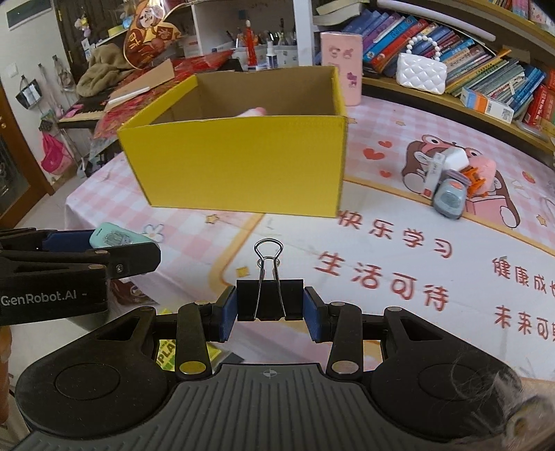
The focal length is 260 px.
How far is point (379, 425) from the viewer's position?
0.036 meters

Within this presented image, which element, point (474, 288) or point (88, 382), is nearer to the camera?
point (88, 382)

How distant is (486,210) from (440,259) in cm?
13.8

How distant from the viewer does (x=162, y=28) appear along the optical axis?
0.618 metres

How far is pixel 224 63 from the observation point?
64.7cm

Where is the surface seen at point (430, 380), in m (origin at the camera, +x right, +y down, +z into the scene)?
(0.039, 0.036, 0.046)

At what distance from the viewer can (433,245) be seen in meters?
0.235

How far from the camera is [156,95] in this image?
603 mm

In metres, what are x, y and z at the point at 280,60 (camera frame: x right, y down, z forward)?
(0.039, -0.534, 0.688)

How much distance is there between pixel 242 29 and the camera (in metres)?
0.787

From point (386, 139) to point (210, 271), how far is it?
1.138 ft

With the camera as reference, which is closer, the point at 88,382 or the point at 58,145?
the point at 88,382

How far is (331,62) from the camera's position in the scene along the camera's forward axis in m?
0.430

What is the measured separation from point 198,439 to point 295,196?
240 mm

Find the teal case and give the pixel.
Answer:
(114, 238)

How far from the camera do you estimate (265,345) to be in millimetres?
196

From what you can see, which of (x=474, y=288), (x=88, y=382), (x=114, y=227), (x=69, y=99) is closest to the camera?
(x=88, y=382)

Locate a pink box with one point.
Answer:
[341, 66]

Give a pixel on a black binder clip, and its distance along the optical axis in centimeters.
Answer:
[269, 301], 12.0 centimeters

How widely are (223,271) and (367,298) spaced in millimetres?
134
